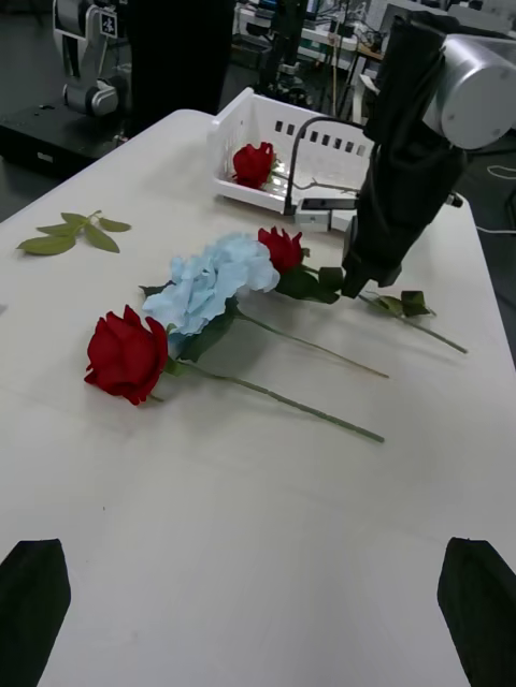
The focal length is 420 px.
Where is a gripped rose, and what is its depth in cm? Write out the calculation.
Location: (281, 249)
Edges: (274, 228), (297, 266)
Span in the image = √((297 - 274)² + (266 - 228)²) = 44 px
Actual span ≈ 5.4 cm
Depth = focal length × actual span / span in the image = 420 × 5.4 / 44 = 51.5 cm
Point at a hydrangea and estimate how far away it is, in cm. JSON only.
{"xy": [212, 282], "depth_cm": 43.4}
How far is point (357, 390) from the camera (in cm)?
48.1
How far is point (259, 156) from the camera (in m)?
0.724
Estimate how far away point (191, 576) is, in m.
0.314
